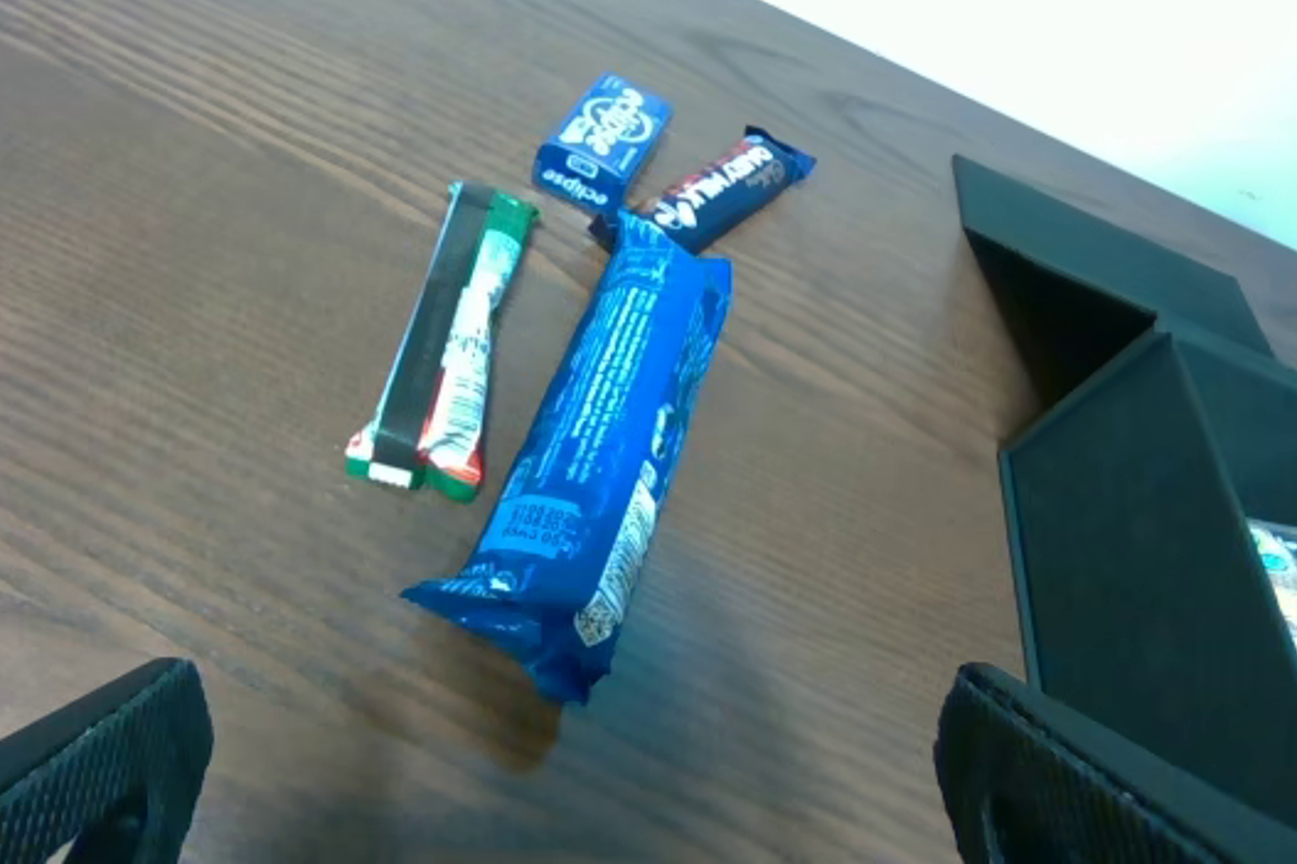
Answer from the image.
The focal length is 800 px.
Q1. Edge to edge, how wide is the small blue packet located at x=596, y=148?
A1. ~37 mm

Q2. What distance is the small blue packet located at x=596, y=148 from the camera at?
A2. ~334 mm

